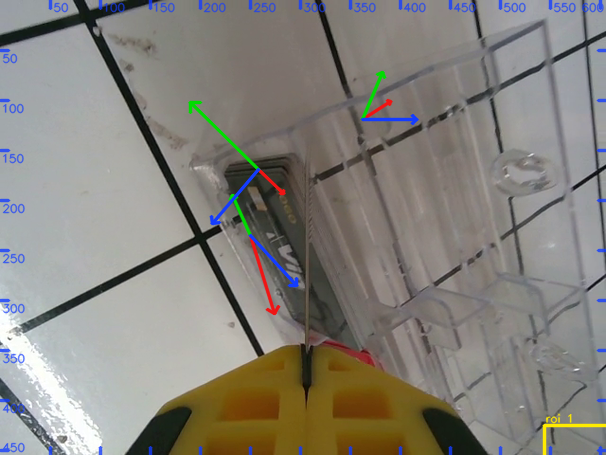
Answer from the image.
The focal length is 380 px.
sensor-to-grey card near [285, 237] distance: 15.6cm
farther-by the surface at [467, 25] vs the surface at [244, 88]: 4.6cm
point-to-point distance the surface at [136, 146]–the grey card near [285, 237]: 7.5cm
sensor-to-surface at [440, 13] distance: 21.0cm
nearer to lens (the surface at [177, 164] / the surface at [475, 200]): The surface at [177, 164]
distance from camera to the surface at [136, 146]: 16.0cm
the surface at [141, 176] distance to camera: 16.3cm
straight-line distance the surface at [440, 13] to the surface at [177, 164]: 16.9cm
